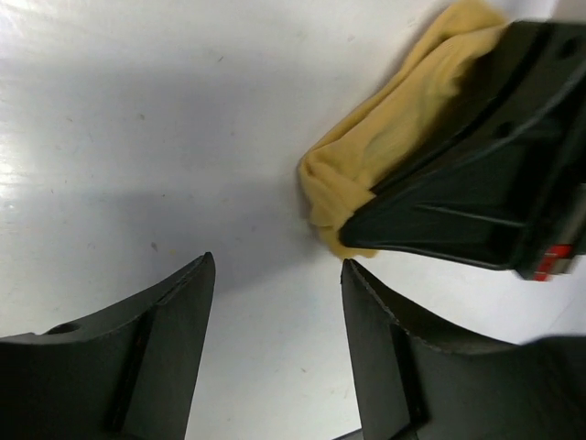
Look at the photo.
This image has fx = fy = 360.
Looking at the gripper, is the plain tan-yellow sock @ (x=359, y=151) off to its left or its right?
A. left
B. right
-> B.
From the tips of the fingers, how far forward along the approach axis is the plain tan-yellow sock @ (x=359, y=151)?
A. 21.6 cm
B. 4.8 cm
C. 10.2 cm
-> B.
